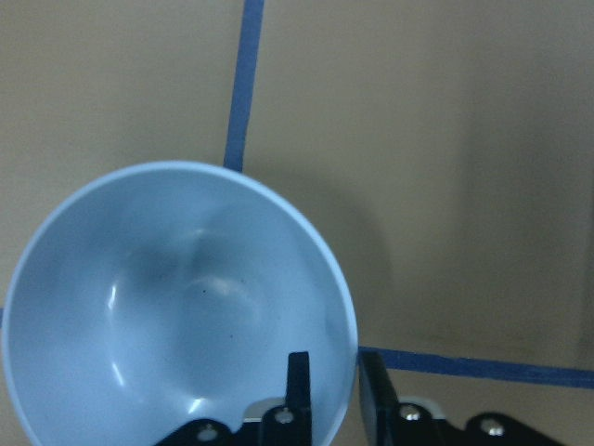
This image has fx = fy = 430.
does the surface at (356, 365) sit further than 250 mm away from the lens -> No
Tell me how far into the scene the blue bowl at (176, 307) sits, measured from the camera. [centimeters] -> Roughly 20.2 cm from the viewpoint.
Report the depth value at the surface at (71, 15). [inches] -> Depth: 8.2 in.
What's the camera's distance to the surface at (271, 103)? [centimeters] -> It's about 21.4 cm away.
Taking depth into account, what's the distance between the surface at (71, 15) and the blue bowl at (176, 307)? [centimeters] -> The distance is about 15.0 cm.
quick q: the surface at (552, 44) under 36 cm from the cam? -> Yes
